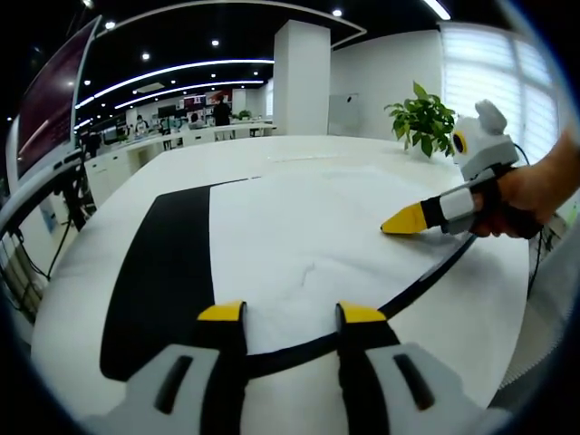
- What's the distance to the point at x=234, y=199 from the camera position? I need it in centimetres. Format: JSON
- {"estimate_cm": 26.6}
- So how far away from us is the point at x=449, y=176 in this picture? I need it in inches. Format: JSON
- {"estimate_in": 19.8}
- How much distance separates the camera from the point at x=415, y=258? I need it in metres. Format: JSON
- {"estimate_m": 0.150}
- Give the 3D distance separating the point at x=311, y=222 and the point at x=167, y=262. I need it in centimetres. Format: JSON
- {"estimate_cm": 15.8}
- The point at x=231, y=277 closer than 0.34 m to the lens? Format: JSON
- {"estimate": true}
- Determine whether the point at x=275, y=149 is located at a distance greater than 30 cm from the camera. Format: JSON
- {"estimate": true}
